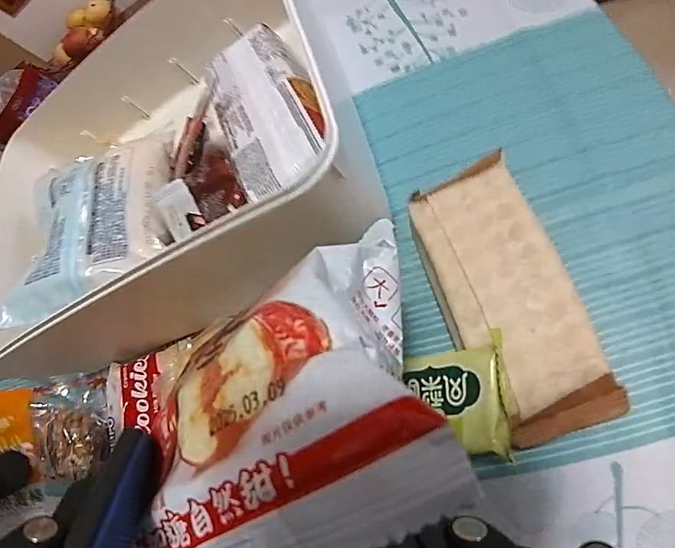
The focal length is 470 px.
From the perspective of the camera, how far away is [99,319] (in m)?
0.219

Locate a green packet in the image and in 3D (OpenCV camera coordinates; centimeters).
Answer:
(463, 401), at (4.7, 4.6, 16.5)

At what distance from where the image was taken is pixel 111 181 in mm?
278

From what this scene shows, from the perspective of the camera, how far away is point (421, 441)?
2.72 inches

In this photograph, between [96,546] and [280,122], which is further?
[280,122]

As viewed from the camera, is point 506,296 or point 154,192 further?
point 154,192

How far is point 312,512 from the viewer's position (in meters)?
0.070

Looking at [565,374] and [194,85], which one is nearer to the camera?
[565,374]

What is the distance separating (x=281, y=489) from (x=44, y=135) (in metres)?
0.434

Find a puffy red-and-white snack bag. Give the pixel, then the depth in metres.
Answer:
[290, 424], 0.081 metres

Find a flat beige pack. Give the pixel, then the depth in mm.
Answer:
(504, 293), 188 mm

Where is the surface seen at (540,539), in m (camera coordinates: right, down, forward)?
(0.089, 0.104, 0.157)

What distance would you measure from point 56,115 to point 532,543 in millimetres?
467

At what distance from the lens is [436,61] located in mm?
263

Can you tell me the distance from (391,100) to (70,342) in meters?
0.238

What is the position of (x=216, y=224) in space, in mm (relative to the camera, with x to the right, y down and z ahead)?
(-45, -19, 172)

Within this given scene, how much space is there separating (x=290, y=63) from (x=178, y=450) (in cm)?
24.0

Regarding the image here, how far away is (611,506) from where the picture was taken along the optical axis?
0.150 m

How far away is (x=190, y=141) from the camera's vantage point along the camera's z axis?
0.258 metres

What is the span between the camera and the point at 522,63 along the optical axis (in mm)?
235
